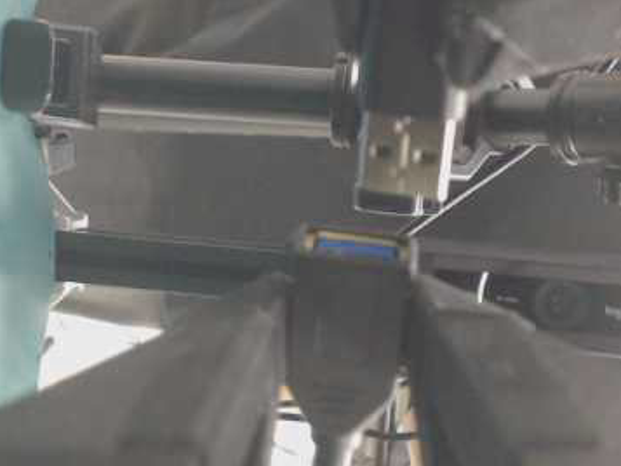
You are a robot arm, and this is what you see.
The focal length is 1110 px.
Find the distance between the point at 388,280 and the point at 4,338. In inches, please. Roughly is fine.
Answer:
12 inches
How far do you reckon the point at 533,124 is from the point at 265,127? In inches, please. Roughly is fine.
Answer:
5 inches
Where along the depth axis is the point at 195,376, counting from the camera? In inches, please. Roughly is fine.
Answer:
4 inches
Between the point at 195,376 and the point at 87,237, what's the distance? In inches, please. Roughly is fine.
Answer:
14 inches
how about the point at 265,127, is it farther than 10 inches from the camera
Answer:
Yes
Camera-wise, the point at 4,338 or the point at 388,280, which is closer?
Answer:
The point at 388,280
